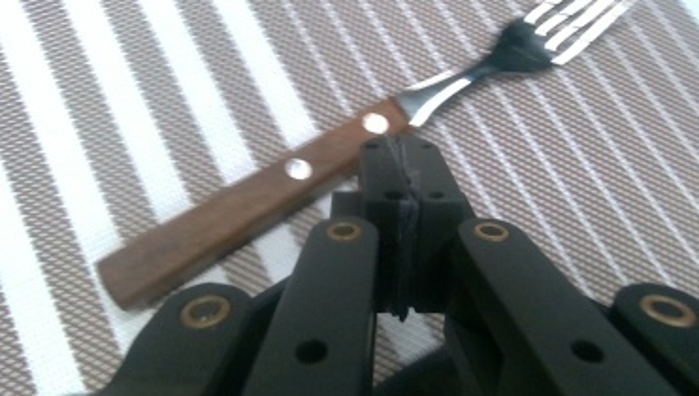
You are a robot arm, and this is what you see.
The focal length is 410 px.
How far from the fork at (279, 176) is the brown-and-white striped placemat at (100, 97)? That's roughly 6.8 centimeters.
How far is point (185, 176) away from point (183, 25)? 5.5 centimeters
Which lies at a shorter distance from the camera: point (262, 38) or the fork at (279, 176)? The nearer one is the fork at (279, 176).
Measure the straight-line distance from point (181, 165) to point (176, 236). Roughly 2.7 centimeters.
